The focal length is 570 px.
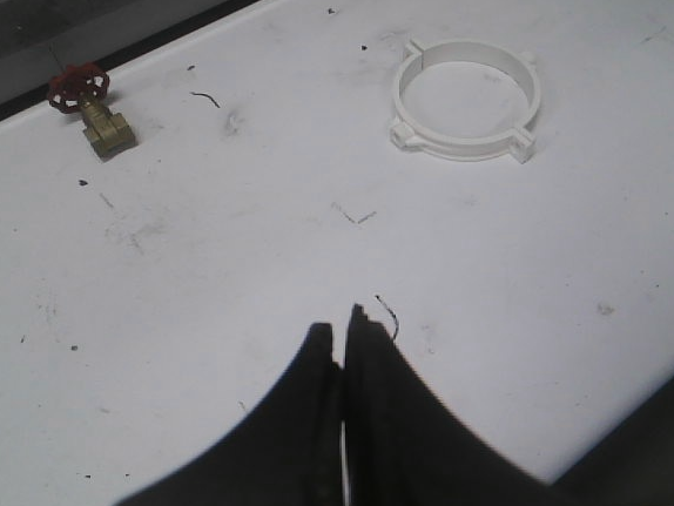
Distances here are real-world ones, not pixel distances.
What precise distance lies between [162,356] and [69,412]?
63mm

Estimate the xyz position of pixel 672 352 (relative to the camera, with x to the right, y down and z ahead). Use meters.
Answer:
(0.207, 0.062, 0.357)

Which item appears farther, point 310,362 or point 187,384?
point 187,384

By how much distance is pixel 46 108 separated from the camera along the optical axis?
51.5 centimetres

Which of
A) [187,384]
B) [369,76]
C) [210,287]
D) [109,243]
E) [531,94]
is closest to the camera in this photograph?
[187,384]

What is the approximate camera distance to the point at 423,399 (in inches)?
3.48

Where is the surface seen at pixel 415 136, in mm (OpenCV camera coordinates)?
(62, -92, 451)

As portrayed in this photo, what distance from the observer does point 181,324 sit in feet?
1.294

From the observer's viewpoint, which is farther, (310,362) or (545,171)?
(545,171)

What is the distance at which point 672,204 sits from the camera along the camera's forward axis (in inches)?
16.29

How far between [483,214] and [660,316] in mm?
132

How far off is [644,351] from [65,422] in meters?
0.361

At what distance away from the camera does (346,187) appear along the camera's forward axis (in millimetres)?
445

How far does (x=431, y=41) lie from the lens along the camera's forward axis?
20.71 inches

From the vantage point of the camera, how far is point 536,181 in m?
0.435

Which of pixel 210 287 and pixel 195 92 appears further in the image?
pixel 195 92

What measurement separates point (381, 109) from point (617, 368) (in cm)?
26.9

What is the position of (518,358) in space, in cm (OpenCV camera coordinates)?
(11.4, 6.6, 36.3)

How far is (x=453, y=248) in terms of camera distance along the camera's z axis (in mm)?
409

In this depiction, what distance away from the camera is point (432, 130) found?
46.9 cm

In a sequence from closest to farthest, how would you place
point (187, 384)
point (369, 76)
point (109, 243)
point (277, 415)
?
point (277, 415), point (187, 384), point (109, 243), point (369, 76)

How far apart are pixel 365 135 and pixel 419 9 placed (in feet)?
0.558

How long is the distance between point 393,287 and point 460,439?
320 mm
